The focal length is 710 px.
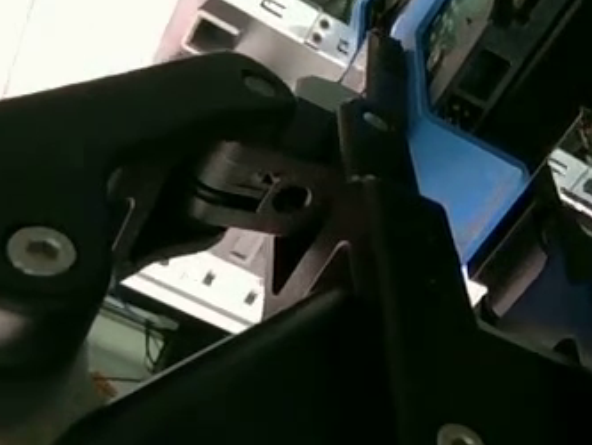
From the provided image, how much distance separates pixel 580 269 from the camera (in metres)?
0.109

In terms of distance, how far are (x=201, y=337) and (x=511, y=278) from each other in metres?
1.400

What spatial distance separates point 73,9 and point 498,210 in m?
0.441

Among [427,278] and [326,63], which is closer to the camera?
[427,278]

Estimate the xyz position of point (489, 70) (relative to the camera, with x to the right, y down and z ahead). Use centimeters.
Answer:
(3.7, -2.9, 13.0)

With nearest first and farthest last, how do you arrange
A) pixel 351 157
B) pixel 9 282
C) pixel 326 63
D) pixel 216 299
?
pixel 9 282 < pixel 351 157 < pixel 326 63 < pixel 216 299

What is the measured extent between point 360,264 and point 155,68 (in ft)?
0.137

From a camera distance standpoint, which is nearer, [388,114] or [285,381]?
[285,381]

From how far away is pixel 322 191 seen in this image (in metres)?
0.110

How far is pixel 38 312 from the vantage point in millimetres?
68

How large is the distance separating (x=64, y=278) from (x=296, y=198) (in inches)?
1.85

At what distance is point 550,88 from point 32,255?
0.097 m

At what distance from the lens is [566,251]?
4.44 inches

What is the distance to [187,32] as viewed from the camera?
448 mm

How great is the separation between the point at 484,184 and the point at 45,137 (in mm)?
81

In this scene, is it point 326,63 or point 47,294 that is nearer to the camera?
point 47,294

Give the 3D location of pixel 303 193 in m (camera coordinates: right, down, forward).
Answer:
(0.001, -0.005, 0.111)

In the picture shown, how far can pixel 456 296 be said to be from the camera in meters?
0.083

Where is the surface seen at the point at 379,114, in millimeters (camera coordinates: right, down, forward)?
(14, -18, 117)

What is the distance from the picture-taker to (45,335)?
0.231 ft

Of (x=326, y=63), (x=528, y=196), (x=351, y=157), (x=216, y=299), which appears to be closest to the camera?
(x=351, y=157)

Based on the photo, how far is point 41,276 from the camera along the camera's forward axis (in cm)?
7.0

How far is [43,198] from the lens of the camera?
0.077 metres
